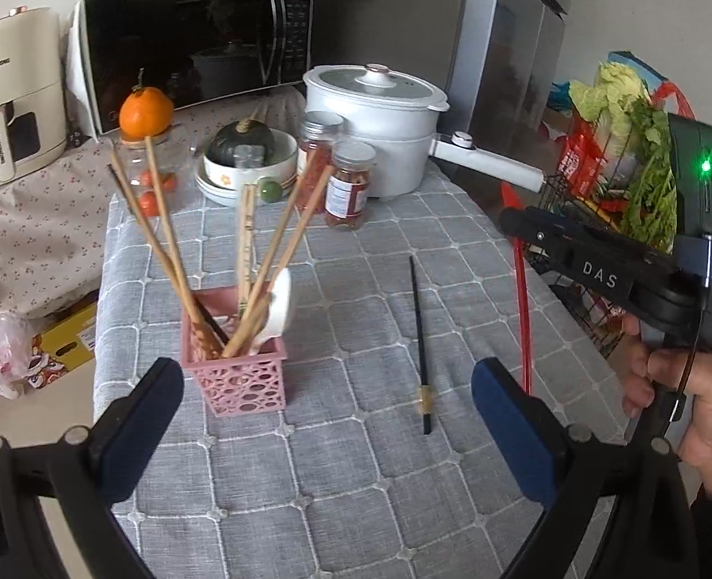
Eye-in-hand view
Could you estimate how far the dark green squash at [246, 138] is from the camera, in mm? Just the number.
451
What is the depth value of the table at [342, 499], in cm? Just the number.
25.1
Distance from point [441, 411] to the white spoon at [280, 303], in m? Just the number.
0.198
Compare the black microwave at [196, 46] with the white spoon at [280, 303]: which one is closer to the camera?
white spoon
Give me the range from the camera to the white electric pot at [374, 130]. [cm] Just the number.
44.7
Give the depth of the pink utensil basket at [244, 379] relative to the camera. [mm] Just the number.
253
